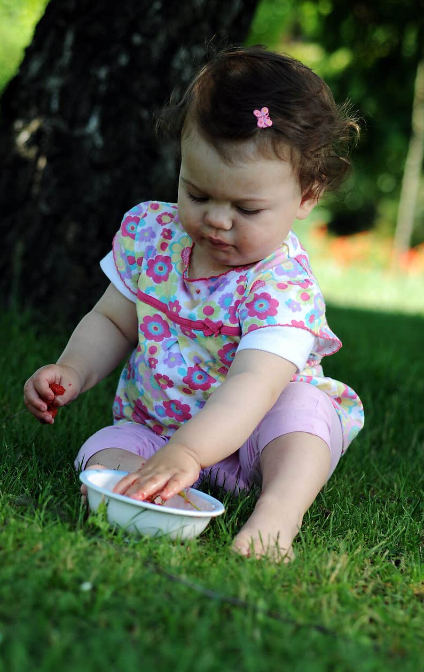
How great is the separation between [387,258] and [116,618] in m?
13.6

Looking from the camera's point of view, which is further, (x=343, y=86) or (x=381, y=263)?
(x=381, y=263)

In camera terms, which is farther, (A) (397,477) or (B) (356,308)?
(B) (356,308)

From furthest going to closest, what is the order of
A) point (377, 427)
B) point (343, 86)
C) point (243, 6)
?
point (343, 86) > point (243, 6) > point (377, 427)

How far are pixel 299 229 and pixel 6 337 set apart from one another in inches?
518

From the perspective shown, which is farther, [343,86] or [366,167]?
[366,167]

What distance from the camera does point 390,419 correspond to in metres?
3.13

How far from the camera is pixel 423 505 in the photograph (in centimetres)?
215

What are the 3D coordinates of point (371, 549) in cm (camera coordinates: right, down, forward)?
(35, 47, 178)

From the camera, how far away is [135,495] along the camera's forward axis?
5.21ft

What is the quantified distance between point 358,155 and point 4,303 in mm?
11767

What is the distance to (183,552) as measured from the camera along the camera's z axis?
1.59 metres

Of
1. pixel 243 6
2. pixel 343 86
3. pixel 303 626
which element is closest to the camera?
pixel 303 626

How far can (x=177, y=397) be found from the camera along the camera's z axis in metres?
2.15

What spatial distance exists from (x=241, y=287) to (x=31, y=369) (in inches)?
44.6

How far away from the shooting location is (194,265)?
85.9 inches

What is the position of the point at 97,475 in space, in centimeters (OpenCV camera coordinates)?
(-25, 30, 178)

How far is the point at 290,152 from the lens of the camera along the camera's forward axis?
192 centimetres

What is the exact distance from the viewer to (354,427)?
7.38 feet

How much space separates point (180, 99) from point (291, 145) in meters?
0.57

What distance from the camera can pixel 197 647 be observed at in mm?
1230

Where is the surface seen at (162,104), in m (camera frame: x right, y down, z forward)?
(-0.21, -0.97, 3.46)

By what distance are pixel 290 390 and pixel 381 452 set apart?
78 centimetres
